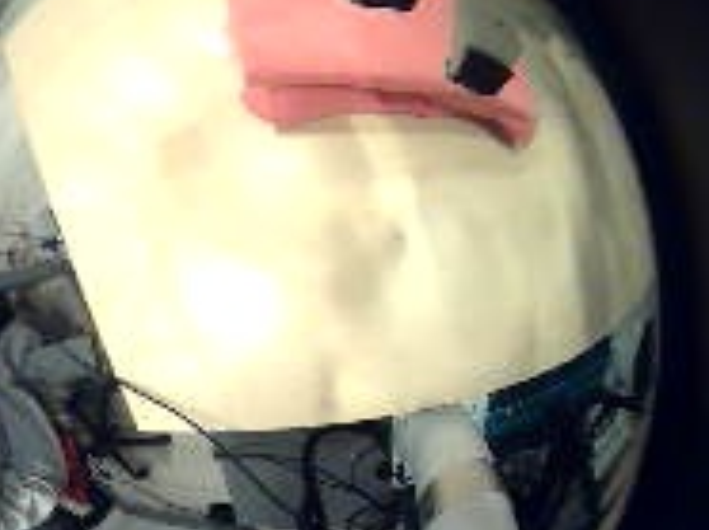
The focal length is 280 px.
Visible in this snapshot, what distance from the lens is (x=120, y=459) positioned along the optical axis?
951 millimetres

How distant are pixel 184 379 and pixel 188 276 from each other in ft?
0.454

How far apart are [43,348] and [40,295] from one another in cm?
57.5

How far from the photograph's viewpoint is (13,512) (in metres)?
0.211

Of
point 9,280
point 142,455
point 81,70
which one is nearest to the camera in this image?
point 81,70

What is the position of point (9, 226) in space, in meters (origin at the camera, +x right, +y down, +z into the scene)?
(-1.804, -0.365, 0.800)

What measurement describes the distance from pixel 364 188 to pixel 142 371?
347 millimetres

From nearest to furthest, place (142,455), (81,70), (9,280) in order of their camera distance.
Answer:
(81,70)
(9,280)
(142,455)

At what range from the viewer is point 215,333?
0.969 feet

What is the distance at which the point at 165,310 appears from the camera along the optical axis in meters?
0.284

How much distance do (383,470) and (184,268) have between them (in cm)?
40.7

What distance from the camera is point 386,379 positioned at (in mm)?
326

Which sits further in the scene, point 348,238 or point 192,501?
point 192,501

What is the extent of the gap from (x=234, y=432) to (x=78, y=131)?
0.605 metres

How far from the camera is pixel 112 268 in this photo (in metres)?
0.268

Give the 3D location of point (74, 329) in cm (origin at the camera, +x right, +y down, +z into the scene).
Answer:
(-130.5, 29.3, 89.8)

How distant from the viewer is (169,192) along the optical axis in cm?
27.1

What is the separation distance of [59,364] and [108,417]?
0.658 metres

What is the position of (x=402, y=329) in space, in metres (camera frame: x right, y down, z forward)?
(0.051, 0.062, 0.320)

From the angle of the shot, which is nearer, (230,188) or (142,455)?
(230,188)

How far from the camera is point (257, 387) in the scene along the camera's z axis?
1.017 ft

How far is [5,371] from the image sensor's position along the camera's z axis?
1.233 ft
